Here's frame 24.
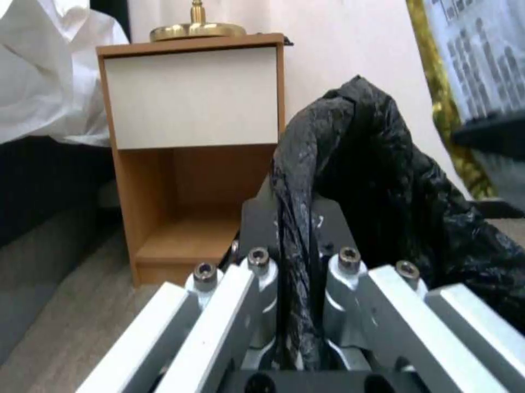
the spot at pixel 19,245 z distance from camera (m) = 0.543
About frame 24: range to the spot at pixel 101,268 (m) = 0.753
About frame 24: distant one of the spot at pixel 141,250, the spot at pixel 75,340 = spot at pixel 141,250
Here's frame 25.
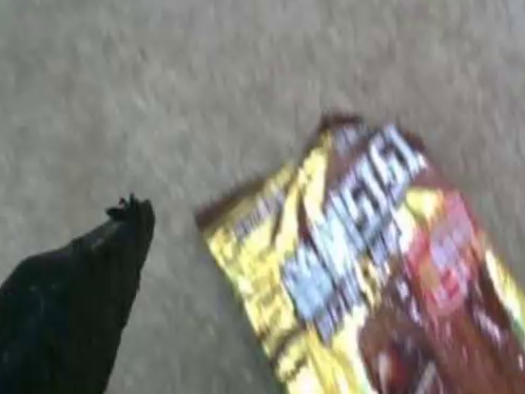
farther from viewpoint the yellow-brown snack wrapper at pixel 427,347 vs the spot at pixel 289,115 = spot at pixel 289,115
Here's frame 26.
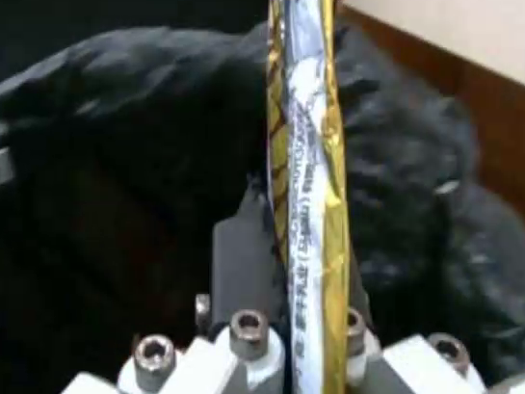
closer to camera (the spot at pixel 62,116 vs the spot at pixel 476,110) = spot at pixel 62,116
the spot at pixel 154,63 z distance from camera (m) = 0.168
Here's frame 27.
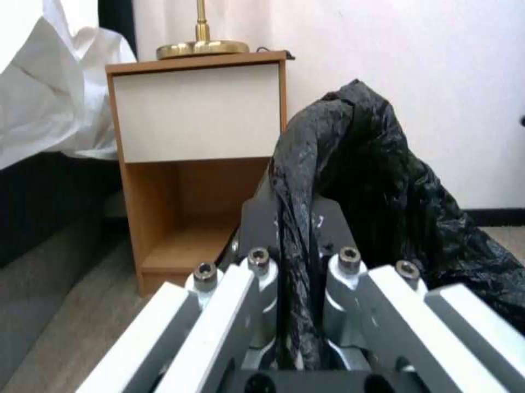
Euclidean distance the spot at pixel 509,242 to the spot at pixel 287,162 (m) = 1.037
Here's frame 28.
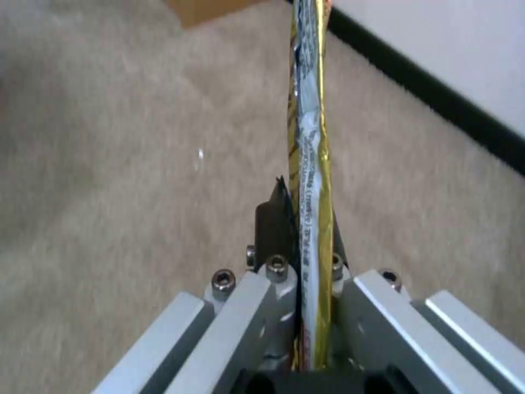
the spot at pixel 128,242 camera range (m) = 0.319
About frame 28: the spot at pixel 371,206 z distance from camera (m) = 0.418
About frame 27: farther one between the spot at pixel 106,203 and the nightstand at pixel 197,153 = spot at pixel 106,203
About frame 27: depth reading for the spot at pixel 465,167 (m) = 0.848
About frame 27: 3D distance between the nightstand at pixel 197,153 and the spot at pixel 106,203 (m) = 0.577
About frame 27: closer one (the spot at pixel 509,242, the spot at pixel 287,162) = spot at pixel 287,162
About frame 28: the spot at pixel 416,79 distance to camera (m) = 0.591
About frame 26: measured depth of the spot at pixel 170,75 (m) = 0.168
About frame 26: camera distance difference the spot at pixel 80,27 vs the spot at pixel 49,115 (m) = 0.446
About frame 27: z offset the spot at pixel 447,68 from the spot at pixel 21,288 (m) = 0.256
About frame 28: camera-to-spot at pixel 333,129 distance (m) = 0.494
